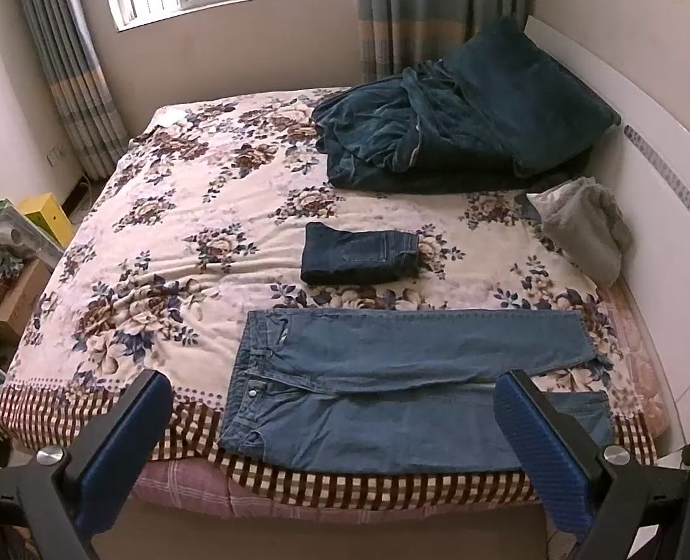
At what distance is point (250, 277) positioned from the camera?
0.986m

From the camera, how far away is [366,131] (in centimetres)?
125.5

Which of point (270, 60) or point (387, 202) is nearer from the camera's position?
point (387, 202)

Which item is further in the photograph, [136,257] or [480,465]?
[136,257]

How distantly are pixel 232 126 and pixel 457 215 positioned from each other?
1.008 m

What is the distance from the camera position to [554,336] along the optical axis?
83.0 cm

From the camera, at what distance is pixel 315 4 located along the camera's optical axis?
157.9 cm

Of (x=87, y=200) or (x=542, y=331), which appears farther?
(x=87, y=200)

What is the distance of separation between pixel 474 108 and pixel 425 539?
145.5 cm

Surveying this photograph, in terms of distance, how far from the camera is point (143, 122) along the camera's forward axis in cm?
197.2

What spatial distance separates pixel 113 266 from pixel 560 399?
1217mm

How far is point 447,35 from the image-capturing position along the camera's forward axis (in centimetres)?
163.8

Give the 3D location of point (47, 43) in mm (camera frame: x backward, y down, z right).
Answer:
(-1353, -1255, -1607)

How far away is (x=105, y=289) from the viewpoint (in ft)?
3.163

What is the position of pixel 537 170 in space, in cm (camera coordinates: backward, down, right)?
(-110.5, -34.0, 61.9)

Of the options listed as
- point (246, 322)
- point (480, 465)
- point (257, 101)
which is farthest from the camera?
point (257, 101)

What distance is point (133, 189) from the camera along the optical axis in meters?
1.260

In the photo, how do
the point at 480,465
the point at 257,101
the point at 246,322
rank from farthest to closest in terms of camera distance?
the point at 257,101, the point at 246,322, the point at 480,465

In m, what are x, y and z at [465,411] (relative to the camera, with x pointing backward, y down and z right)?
(-0.738, 0.270, 0.245)

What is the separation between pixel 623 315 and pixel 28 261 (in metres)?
2.309

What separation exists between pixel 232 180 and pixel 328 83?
1.011 meters

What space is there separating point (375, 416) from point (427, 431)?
4.25 inches

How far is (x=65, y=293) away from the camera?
0.962 m
